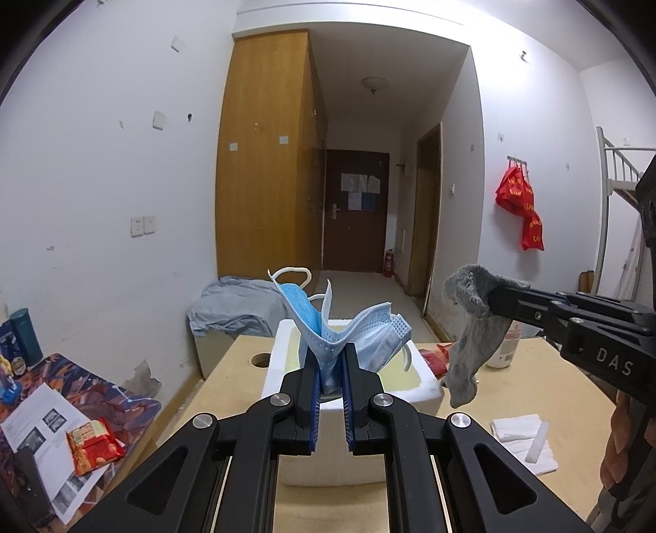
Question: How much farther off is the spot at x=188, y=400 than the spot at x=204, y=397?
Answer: Approximately 85.5 cm.

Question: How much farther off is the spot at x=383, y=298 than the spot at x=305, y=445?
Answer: Approximately 305.4 cm.

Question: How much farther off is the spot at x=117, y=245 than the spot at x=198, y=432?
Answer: Approximately 69.1 cm.

